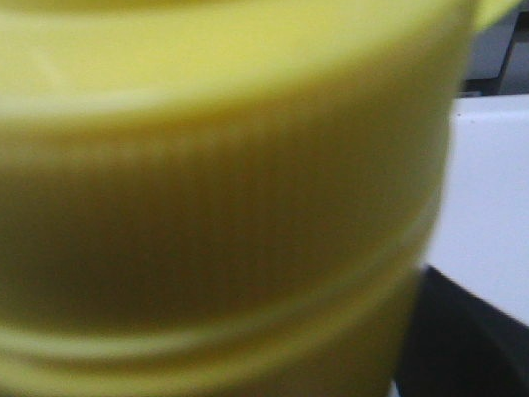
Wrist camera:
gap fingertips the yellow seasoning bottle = 0.07 m
